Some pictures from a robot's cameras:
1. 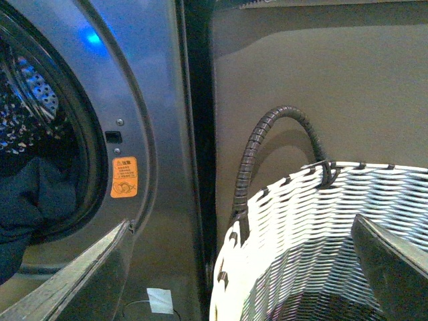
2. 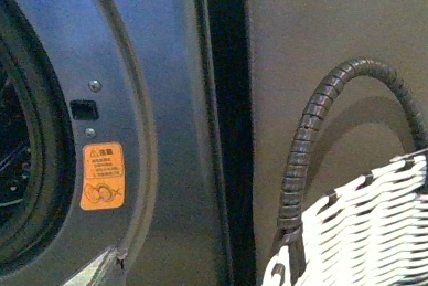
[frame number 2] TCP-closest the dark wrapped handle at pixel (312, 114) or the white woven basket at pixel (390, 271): The dark wrapped handle.
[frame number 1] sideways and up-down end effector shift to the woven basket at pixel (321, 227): Right by 132 mm, then down by 178 mm.
